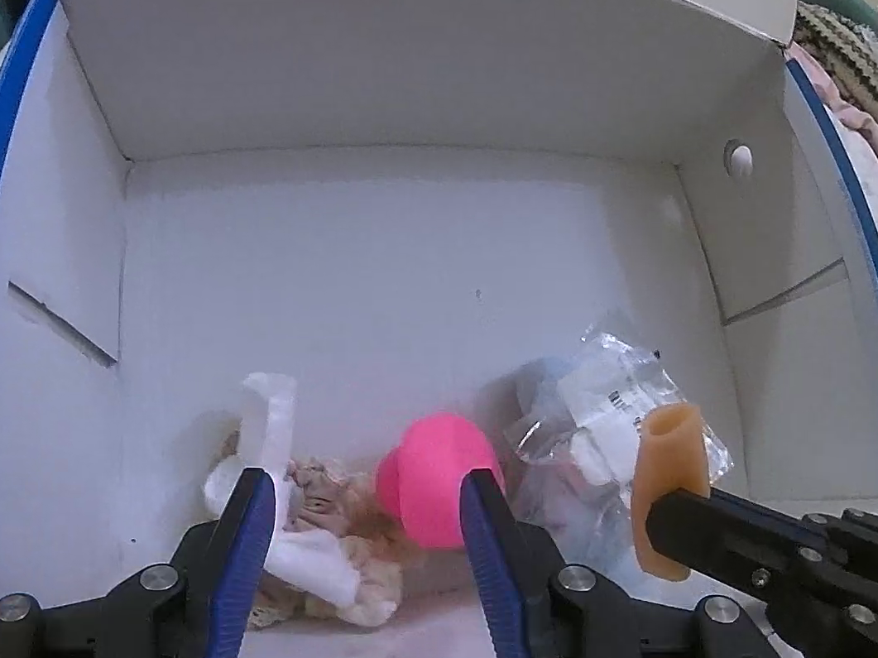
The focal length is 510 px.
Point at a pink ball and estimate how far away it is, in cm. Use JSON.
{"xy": [439, 478], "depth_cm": 15.7}
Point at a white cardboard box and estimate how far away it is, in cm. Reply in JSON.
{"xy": [372, 246], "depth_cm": 23.2}
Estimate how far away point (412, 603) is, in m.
0.178
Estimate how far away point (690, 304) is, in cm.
24.5
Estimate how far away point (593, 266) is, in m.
0.243
